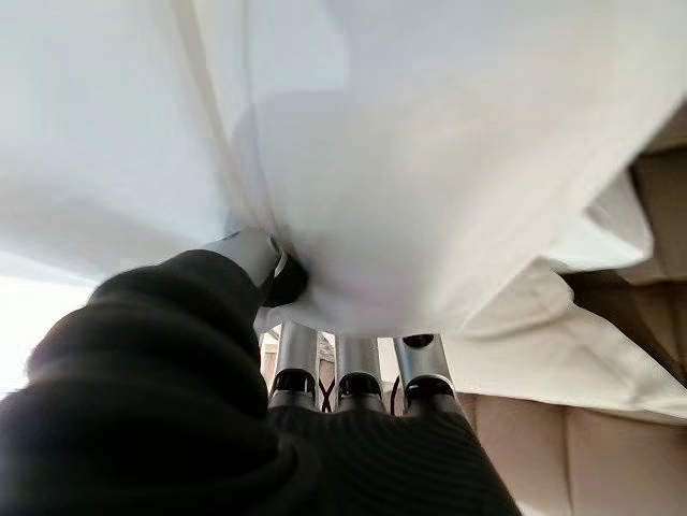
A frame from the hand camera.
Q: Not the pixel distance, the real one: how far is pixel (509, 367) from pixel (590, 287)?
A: ~16.7cm
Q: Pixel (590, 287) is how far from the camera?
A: I'd estimate 47.1cm.
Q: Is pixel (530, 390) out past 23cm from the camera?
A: Yep.
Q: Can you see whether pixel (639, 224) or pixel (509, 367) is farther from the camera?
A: Pixel (509, 367), I'd say.
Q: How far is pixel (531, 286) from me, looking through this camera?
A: Pixel (531, 286) sits about 44.8cm away.
